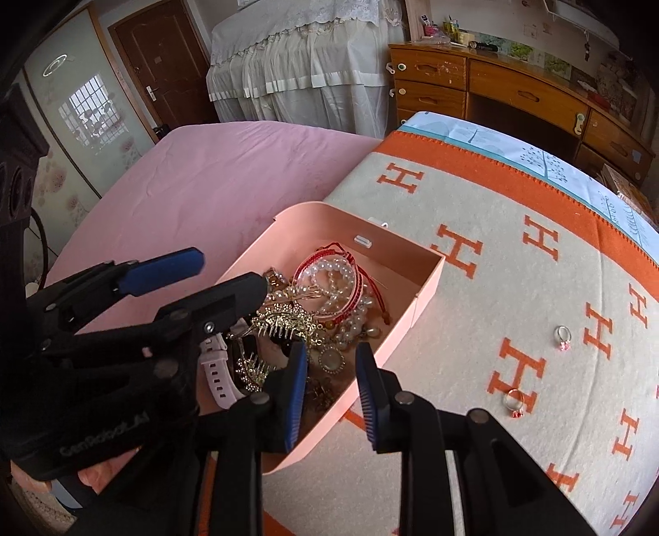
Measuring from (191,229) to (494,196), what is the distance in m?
0.589

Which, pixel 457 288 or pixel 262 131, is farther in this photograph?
pixel 262 131

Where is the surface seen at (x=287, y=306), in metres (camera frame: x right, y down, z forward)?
(-0.032, 0.016, 0.183)

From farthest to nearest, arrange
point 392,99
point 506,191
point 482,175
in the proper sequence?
point 392,99 → point 482,175 → point 506,191

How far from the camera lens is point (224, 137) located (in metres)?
0.783

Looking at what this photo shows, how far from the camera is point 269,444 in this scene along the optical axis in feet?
0.214

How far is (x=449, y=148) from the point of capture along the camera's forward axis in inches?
11.14

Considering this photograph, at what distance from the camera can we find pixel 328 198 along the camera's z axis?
272mm

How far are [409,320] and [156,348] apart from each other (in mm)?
139

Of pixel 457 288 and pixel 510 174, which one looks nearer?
pixel 457 288

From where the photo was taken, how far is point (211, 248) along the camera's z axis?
466 millimetres

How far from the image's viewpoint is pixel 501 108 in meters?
0.646

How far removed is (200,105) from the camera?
6.890 ft

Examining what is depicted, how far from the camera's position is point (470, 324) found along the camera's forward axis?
169 mm

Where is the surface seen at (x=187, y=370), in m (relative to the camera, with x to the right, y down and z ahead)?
(-0.041, 0.025, 0.061)

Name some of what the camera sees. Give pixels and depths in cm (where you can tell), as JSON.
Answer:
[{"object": "blanket", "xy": [515, 256], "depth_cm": 18.7}, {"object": "round gold pendant", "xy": [332, 360], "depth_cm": 17.2}, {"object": "pink box", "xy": [424, 285]}]

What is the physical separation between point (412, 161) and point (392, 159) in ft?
0.083

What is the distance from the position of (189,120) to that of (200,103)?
25.0cm
